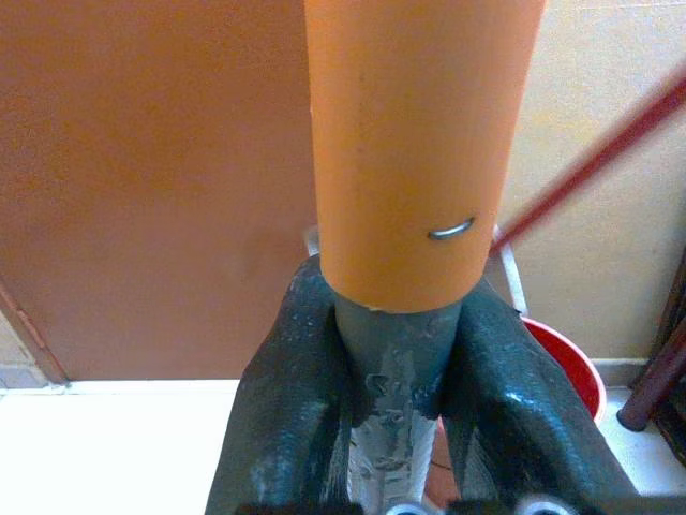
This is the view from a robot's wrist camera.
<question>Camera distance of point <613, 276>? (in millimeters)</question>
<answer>800 millimeters.</answer>
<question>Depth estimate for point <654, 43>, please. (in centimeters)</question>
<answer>56.4 centimeters.</answer>
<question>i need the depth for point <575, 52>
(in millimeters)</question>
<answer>569 millimeters.</answer>
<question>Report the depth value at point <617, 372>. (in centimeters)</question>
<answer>92.7 centimeters.</answer>
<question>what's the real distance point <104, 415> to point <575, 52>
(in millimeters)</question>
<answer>1071 millimeters.</answer>
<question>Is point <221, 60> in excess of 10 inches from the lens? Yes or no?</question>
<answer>Yes.</answer>
